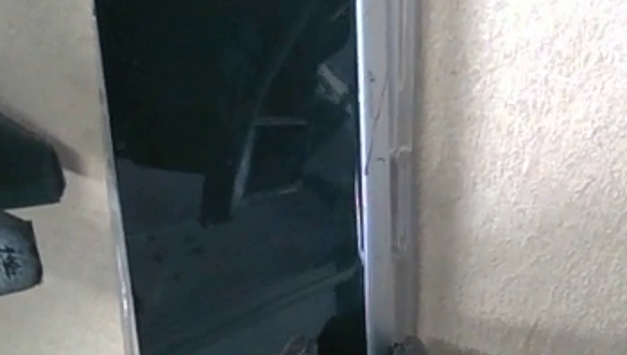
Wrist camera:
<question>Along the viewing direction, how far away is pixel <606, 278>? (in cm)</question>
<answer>About 13.4 cm.</answer>
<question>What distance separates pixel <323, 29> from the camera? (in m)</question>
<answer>Around 0.135 m.</answer>
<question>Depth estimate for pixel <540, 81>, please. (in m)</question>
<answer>Roughly 0.135 m.</answer>
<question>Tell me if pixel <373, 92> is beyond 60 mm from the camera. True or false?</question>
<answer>True.</answer>
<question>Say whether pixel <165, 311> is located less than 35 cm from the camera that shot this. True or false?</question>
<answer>True.</answer>
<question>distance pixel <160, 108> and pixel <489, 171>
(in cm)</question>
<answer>Close to 6.7 cm.</answer>
